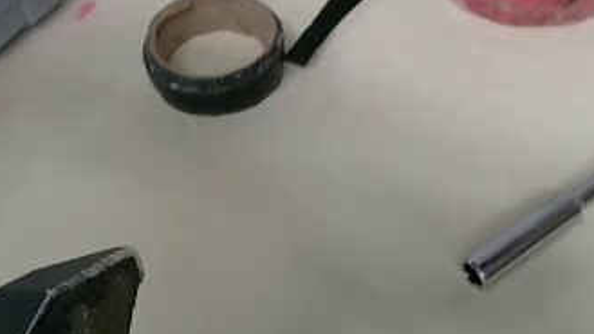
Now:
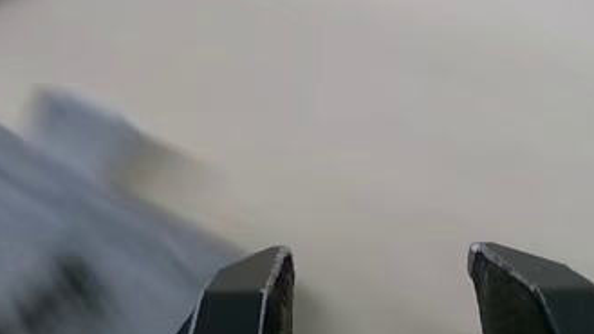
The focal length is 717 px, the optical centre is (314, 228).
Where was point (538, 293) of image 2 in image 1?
on the gripper
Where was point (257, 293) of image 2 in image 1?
on the gripper
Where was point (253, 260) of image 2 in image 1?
on the gripper
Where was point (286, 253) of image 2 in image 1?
on the gripper
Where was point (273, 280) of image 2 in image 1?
on the gripper
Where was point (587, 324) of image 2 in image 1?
on the gripper
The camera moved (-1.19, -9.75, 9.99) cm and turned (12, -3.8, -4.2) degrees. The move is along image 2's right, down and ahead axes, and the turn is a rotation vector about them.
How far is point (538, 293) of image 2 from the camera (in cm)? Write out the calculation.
Same point in image 1: it moves with the camera, so can't triangulate
Depth ≈ 7.5 cm
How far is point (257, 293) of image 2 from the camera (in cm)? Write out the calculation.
Same point in image 1: it moves with the camera, so can't triangulate
Depth ≈ 7.8 cm
